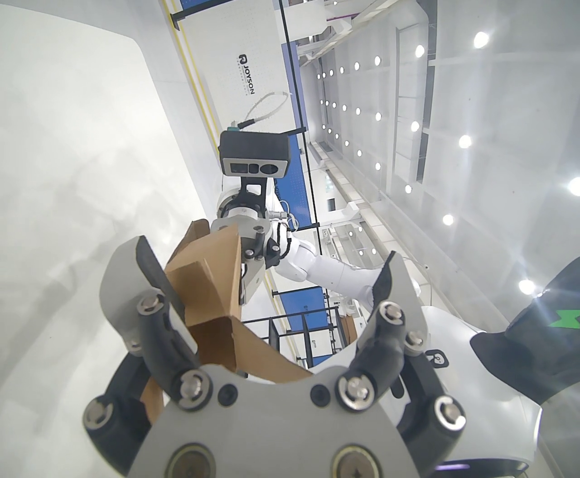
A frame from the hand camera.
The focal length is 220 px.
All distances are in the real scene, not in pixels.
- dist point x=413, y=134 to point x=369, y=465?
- From point x=413, y=134 to point x=369, y=465 it is 5500 mm.
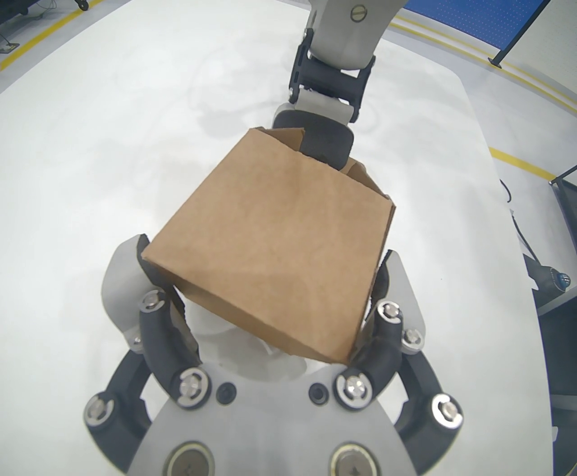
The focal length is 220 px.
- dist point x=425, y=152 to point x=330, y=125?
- From point x=425, y=152 to point x=330, y=125 it is 197 mm.
